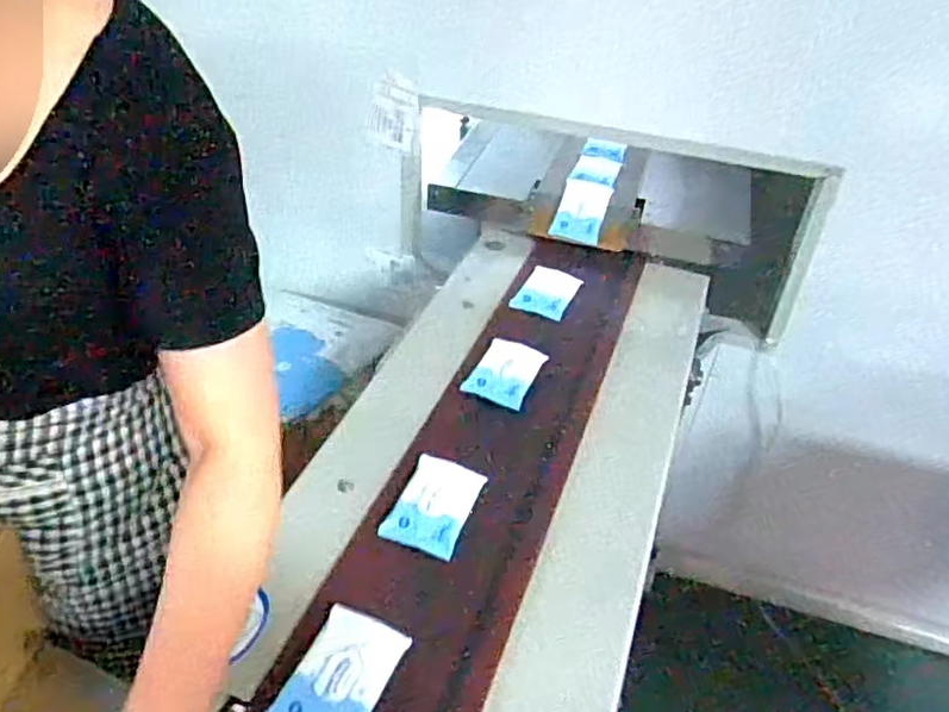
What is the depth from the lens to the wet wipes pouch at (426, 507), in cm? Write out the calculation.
Opposite edges: (452, 461), (412, 548)
Actual span parallel to the image plane ≈ 12.0 cm
Apparent span = √((452 - 412)² + (548 - 461)²) = 96 px
Focal length ≈ 750 px
Distance = focal length · actual span / apparent span = 750 · 12.0 / 96 = 93.8 cm
